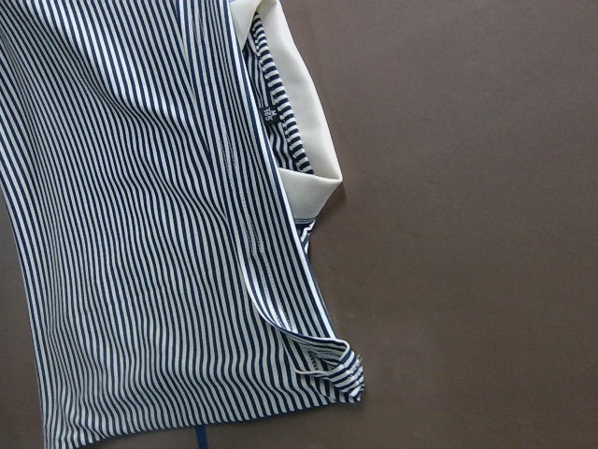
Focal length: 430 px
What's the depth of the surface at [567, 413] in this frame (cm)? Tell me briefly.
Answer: Roughly 25.3 centimeters from the viewpoint.
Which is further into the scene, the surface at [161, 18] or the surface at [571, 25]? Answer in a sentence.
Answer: The surface at [161, 18] is further.
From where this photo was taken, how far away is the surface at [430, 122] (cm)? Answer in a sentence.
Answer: It's roughly 29.3 centimeters from the lens.
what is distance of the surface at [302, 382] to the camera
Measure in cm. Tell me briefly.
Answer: About 31.1 centimeters from the camera.
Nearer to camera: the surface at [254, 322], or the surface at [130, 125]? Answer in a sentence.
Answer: The surface at [254, 322] is nearer.
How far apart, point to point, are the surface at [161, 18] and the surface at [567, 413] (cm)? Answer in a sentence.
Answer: It's about 41.9 centimeters.
